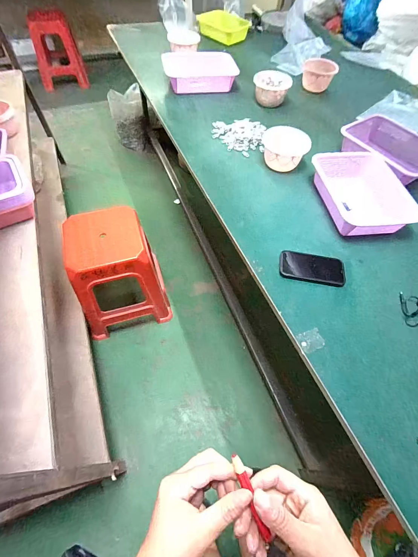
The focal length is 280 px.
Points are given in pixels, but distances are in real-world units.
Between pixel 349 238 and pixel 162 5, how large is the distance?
152.7 cm

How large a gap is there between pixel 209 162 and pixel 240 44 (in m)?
0.99

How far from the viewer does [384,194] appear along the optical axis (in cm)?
78.0

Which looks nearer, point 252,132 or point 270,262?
point 270,262

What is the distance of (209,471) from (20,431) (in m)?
0.54

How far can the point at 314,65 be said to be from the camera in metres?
1.18

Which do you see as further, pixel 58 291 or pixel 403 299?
pixel 58 291

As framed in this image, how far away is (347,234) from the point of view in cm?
74.5

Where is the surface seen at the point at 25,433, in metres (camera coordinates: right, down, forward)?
(-0.377, 0.318, 0.573)

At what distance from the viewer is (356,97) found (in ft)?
3.70

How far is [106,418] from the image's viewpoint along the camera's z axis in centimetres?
106.5

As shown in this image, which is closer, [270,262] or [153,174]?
[270,262]

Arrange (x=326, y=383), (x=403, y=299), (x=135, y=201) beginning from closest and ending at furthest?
(x=326, y=383) < (x=403, y=299) < (x=135, y=201)

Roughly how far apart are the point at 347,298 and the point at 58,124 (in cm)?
230.9

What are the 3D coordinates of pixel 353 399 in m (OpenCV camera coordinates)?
(0.273, 0.229, 0.528)

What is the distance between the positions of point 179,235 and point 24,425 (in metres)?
1.15

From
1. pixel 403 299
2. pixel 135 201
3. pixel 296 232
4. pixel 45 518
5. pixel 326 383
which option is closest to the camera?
pixel 326 383

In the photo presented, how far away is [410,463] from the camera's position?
0.48 meters

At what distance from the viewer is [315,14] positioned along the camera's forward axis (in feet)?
6.17

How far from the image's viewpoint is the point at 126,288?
1331mm

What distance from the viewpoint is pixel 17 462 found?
1.778 ft

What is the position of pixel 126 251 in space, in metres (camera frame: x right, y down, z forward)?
(-0.293, -0.095, 0.990)

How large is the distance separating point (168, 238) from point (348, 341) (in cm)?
114.6
